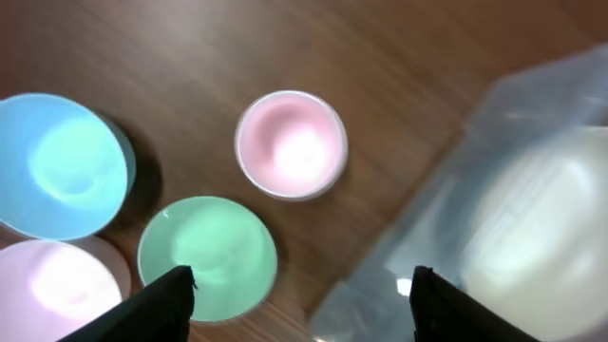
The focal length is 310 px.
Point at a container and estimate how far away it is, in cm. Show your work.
Pixel: (205, 234)
Opposite edges: (155, 216), (265, 298)
Span in pixels = √((265 − 155)² + (298 − 216)²) = 137 px
True span ≈ 12.2 cm
Distance = focal length × true span ÷ span in pixels = 310 × 12.2 ÷ 137 = 27.6 cm
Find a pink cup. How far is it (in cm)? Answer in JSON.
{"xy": [290, 139], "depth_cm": 29.7}
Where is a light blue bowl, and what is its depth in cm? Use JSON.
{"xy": [66, 150], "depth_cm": 27.9}
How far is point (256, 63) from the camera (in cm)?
28.3
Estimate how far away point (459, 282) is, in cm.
34.2
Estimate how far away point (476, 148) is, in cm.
31.7
